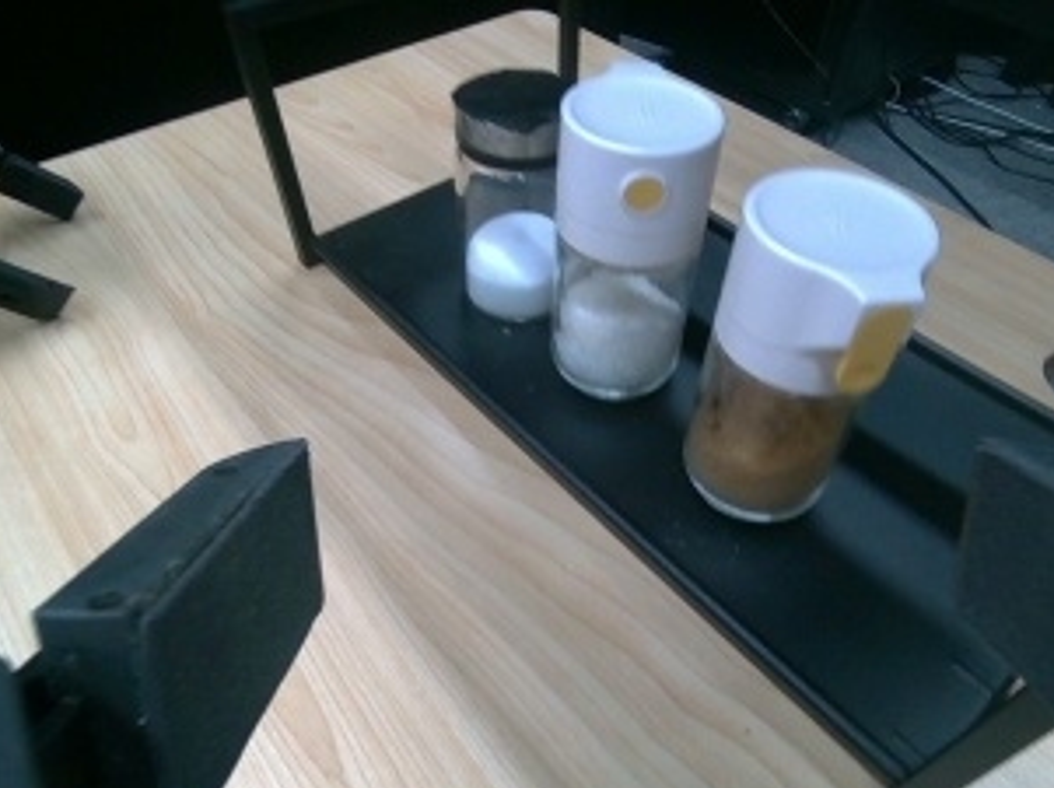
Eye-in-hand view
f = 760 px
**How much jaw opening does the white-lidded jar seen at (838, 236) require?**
around 0.056 meters

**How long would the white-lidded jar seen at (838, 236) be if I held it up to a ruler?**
around 0.130 meters

